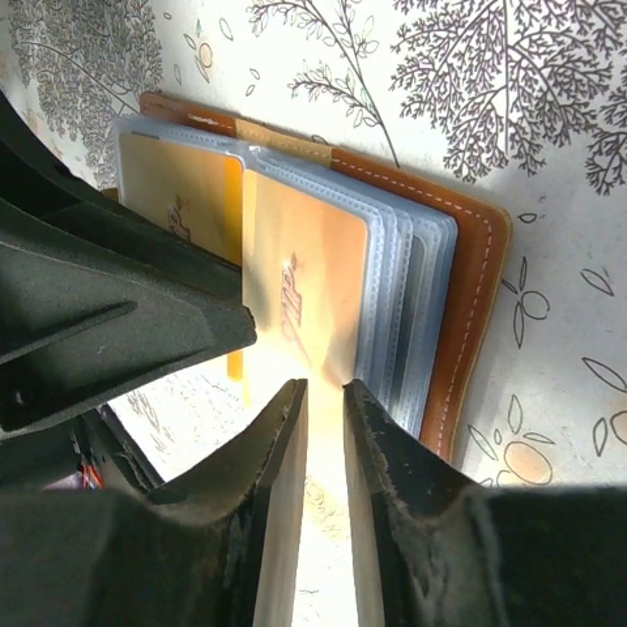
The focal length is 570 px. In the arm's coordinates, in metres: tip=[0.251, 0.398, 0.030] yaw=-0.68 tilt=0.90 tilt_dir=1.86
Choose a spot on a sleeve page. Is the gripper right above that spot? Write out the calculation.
Sleeve page: at (305, 289)
Where the gripper would land: (385, 359)
Gap right in the picture ≈ -0.018 m
Gap up in the picture ≈ 0.020 m
Picture right, in the arm's axes = (cos(yaw), sin(yaw)) = (cos(-0.68), sin(-0.68)) = (0.778, -0.629)
Picture up, in the arm's axes = (-sin(yaw), cos(yaw)) = (0.629, 0.778)
Move = gap right × picture right + gap up × picture up = -0.018 × (0.778, -0.629) + 0.020 × (0.629, 0.778) = (-0.001, 0.027) m
New position = tip + move = (0.251, 0.398) + (-0.001, 0.027) = (0.250, 0.425) m
Distance to move = √((-0.001)² + 0.027²) = 0.027 m
Lined up (within 0.02 m)? 0.027 ≥ 0.02, so no
